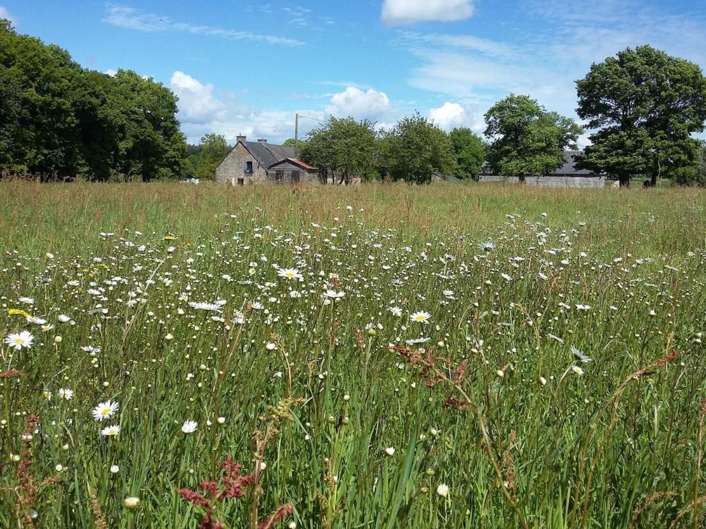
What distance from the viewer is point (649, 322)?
3.56 m

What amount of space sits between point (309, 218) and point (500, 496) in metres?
6.41

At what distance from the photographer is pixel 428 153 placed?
5359 centimetres

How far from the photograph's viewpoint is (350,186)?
13.3 m

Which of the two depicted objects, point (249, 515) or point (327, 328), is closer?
point (249, 515)

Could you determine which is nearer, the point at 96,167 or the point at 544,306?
the point at 544,306

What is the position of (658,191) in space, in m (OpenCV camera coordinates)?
(9.64, -2.32, 15.62)

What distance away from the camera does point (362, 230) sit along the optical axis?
7.14 meters

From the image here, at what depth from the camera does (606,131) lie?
43.1m

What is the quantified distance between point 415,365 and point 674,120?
48175 mm

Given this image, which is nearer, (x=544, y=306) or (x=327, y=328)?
(x=327, y=328)

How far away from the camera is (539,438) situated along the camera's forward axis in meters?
2.00

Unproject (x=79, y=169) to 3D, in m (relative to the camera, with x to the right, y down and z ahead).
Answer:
(-22.11, -7.67, 39.88)

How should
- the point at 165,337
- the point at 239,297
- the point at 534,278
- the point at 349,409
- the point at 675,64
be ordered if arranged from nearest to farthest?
the point at 349,409, the point at 165,337, the point at 239,297, the point at 534,278, the point at 675,64

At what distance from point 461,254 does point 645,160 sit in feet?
139

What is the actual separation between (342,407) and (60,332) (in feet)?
5.85

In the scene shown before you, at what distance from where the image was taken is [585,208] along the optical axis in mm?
12156

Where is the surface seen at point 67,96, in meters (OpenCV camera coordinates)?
(-22.27, -13.17, 38.59)

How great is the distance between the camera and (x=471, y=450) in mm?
1816

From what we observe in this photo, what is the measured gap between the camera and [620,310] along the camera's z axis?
12.6ft

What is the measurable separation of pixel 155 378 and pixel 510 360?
187 centimetres

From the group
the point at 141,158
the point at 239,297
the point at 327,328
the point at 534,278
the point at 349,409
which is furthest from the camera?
the point at 141,158

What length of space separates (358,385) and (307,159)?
6230 cm
